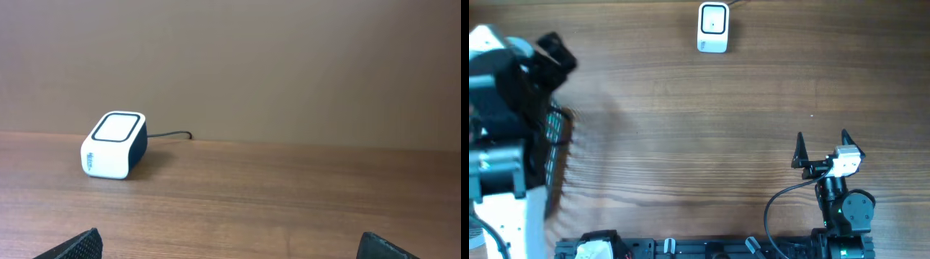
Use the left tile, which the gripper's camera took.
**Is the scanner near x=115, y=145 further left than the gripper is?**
Yes

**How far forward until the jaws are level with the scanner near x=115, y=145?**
34.6 cm

